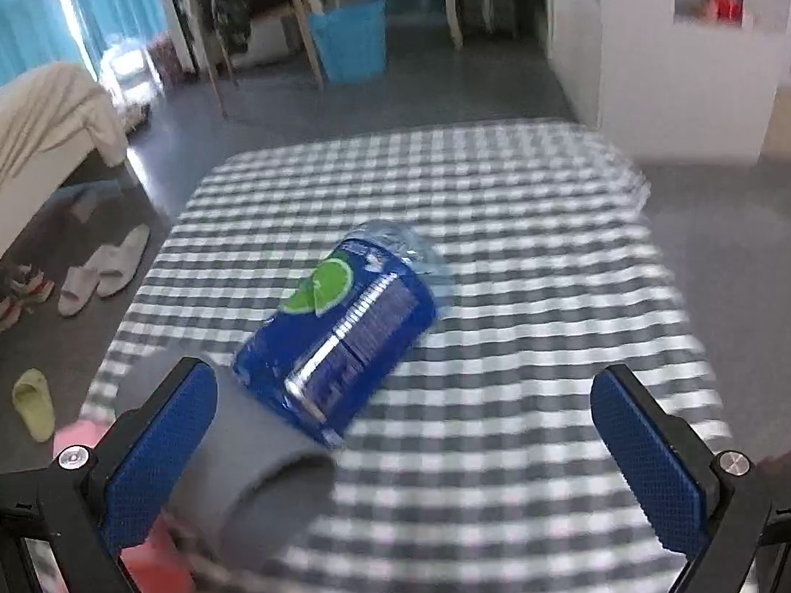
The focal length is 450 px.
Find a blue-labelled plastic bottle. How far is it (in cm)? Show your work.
Position in the image: (348, 328)
Opposite edges: (298, 287), (396, 365)
Apparent size = √((396 - 298)² + (365 - 287)²) = 125 px
Physical size ≈ 5.9 cm
Distance = focal length × physical size / apparent size = 450 × 5.9 / 125 = 21.2 cm
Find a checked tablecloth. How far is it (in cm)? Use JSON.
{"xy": [480, 474], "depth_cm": 19.0}
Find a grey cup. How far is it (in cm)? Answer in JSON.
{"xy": [253, 481], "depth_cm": 13.7}
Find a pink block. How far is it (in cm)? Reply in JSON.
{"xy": [151, 561], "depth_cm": 12.8}
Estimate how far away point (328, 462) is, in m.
0.178
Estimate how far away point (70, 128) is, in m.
1.162
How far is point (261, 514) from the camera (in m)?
0.181
